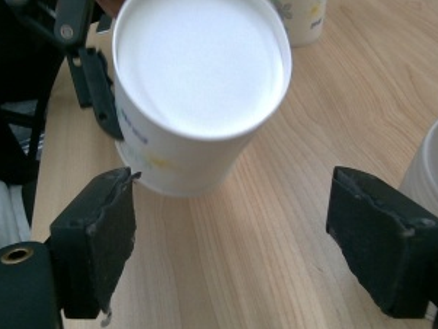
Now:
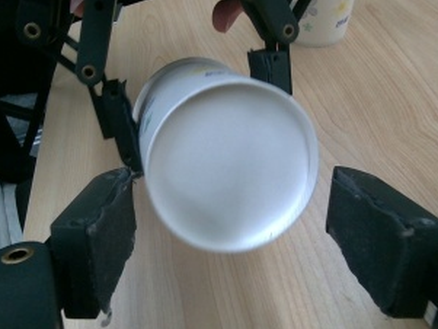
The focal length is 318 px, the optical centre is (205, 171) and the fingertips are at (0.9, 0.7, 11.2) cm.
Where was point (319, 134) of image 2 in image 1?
[296, 127]
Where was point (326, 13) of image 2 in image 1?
[300, 16]
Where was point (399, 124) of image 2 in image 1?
[367, 115]
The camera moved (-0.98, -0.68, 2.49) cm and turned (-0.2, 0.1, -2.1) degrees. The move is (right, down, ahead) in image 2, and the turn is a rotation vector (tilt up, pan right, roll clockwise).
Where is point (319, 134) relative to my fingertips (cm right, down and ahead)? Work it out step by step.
Match in image 1: (296, 127)
Lens distortion: small
With the camera's turn undone = (296, 127) rotated by (0.2, -0.1, 2.1) degrees = (297, 129)
Shift in x = 297 - 319 = -22 px
Pixels from centre = 297 - 205 = 92 px
Depth = (focal length * move right - pixels from centre * move ahead) / shift = (318 * (-0.98) - 92 * 2.49) / (-22) = (-311.64 - 229.08) / (-22) = -540.72 / (-22) = 24.6 cm
Right of the camera = (x - centre x) * depth / focal length = (319 - 205) * 24.6 / 318 = 8.8 cm
Down from the camera = (y - centre y) * depth / focal length = (134 - 171) * 24.6 / 318 = -2.9 cm
Offset = (right, down, depth) - fingertips = (8.8, -2.9, 24.6) - (0.9, 0.7, 11.2) = (7.9, -3.6, 13.4) cm
Would closing now pinch that exact spot? no
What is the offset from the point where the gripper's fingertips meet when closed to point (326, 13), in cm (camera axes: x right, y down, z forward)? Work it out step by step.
Match in image 1: (300, 16)
Lens distortion: small
With the camera's turn undone = (300, 16) rotated by (0.2, -0.1, 2.1) degrees = (305, 18)
Shift in x = 305 - 326 = -21 px
Pixels from centre = 305 - 205 = 100 px
Depth = (focal length * move right - pixels from centre * move ahead) / shift = (318 * (-0.98) - 100 * 2.49) / (-21) = (-311.64 - 249) / (-21) = -560.64 / (-21) = 26.7 cm
Right of the camera: about 10.3 cm
Down from the camera: about -13.4 cm
Offset = (right, down, depth) - fingertips = (10.3, -13.4, 26.7) - (0.9, 0.7, 11.2) = (9.4, -14.1, 15.5) cm
Would closing now pinch that exact spot? no
